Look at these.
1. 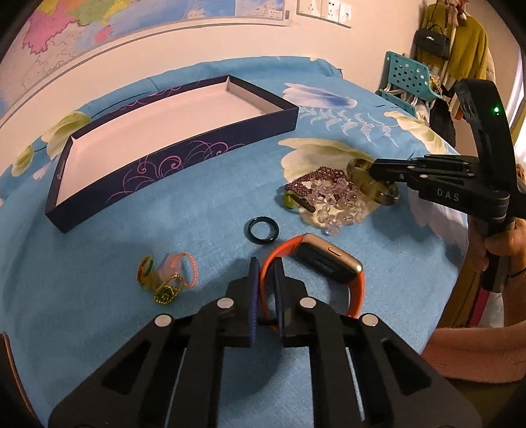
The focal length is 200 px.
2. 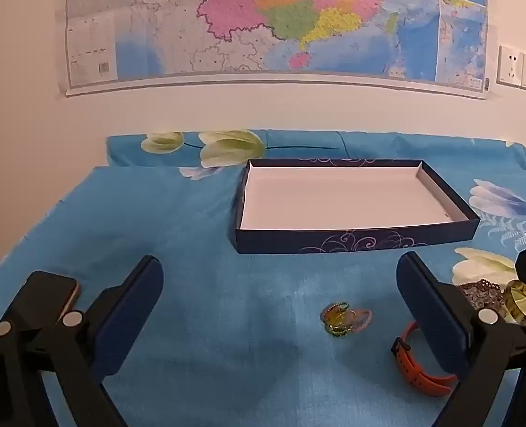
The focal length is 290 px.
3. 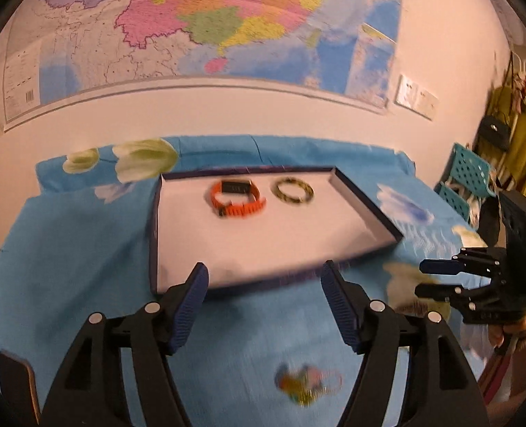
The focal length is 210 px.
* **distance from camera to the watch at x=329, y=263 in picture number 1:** 12 centimetres
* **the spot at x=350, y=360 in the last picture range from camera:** 14 centimetres
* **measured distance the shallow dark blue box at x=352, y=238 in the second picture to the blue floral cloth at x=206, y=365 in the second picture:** 19 centimetres
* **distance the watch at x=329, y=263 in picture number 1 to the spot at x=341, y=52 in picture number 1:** 73 centimetres
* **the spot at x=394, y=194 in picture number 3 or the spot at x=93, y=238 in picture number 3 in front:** The spot at x=93, y=238 in picture number 3
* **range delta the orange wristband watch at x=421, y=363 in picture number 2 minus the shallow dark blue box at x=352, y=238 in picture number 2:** -11 centimetres
